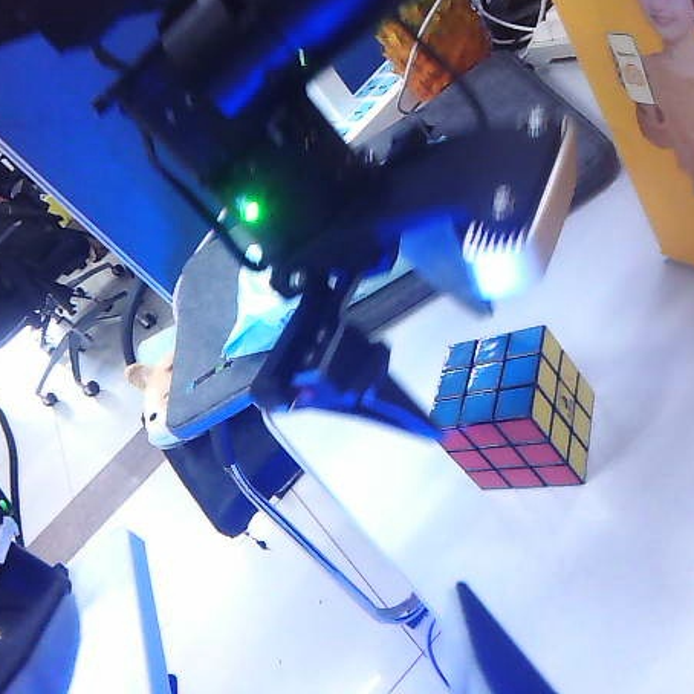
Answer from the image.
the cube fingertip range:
0.248 m
